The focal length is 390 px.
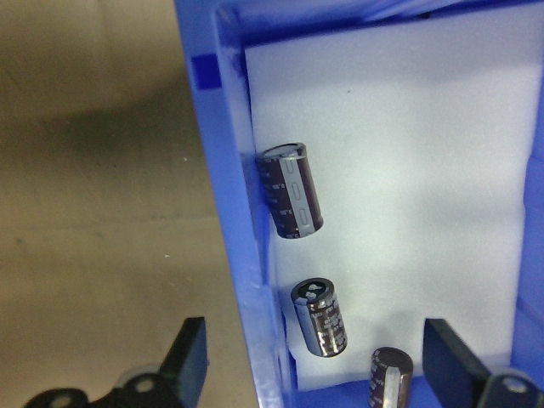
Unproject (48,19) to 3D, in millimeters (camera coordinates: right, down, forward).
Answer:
(-126, -103, 217)

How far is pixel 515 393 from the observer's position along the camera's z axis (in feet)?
0.312

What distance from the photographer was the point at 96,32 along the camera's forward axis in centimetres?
21.9

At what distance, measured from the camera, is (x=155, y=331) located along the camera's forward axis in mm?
277

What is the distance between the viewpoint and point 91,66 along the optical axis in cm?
22.4

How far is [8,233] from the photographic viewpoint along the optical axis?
0.828 ft

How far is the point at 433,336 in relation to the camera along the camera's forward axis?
5.16 inches

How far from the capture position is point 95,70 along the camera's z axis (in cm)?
22.4

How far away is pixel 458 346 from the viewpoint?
0.120 m

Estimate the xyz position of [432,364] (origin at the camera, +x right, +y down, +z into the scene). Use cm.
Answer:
(5.3, 5.4, 13.2)

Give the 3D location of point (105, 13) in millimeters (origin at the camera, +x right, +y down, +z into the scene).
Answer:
(-94, -106, 217)

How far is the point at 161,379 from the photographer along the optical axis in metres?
0.107
